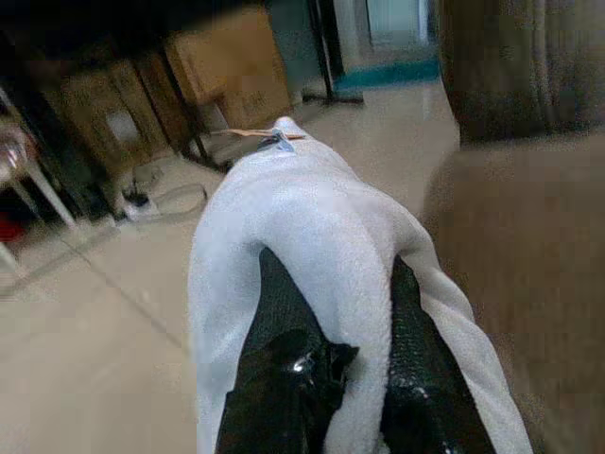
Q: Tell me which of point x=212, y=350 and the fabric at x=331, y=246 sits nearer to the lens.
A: the fabric at x=331, y=246
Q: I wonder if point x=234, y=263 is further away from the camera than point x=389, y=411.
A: yes
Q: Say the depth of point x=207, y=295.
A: approx. 105 mm
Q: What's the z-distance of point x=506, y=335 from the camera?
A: approx. 201 mm
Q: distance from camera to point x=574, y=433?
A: approx. 164 mm
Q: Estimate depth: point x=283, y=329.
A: approx. 61 mm
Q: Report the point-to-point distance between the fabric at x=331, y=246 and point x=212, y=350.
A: approx. 57 mm
